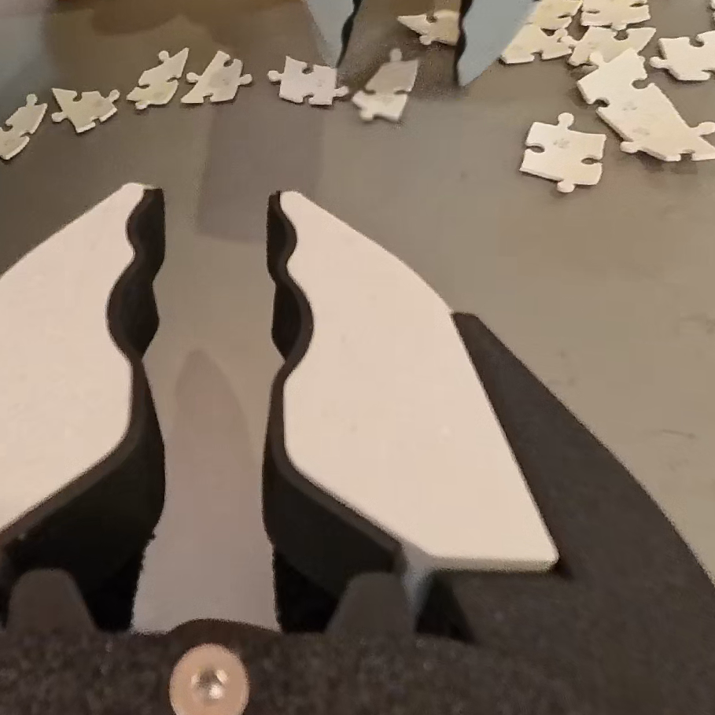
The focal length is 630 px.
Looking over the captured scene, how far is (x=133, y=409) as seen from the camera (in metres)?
0.07

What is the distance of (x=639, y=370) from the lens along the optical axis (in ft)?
0.72

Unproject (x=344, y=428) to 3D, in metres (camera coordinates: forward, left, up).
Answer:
(0.079, 0.003, -0.008)

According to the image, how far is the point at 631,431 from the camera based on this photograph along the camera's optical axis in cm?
21.2

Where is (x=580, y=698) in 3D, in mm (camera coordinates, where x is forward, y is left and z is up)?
(63, -17, -27)

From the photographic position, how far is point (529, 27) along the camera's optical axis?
0.988ft

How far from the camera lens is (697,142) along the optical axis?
0.26m

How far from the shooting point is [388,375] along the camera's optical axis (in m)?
0.09

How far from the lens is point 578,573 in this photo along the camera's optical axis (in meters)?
0.07

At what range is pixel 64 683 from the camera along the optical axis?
0.165ft

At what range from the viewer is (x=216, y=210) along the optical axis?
0.839ft
